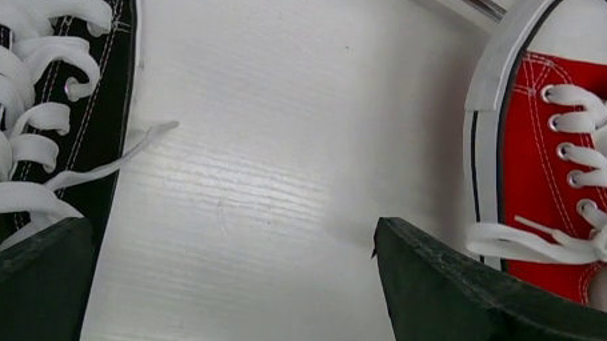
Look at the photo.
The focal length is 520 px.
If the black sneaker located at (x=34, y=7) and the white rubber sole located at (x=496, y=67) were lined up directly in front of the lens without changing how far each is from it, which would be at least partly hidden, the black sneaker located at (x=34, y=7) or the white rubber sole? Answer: the white rubber sole
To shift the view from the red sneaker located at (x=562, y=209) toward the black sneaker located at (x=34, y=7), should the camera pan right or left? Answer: left
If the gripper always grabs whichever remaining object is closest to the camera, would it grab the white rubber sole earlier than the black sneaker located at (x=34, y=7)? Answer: no
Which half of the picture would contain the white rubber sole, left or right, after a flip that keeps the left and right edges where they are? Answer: right
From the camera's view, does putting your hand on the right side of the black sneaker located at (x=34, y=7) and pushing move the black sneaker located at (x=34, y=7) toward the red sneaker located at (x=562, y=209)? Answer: no
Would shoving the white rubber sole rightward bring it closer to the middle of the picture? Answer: no
